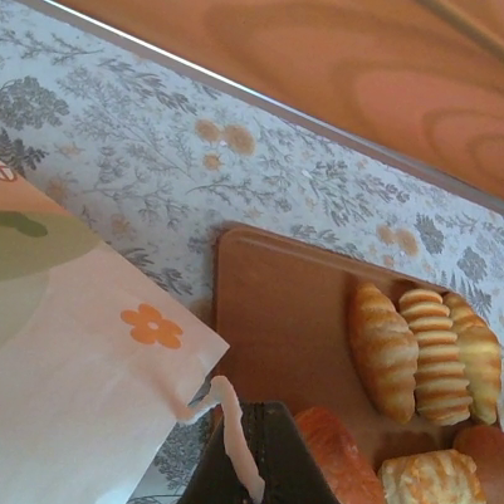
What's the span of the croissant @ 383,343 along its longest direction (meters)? 0.117 m
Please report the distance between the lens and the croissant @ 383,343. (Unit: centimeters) 47.2 cm
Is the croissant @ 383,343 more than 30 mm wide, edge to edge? Yes
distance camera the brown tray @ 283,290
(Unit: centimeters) 48.1 cm
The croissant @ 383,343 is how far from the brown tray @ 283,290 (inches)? 4.3 in
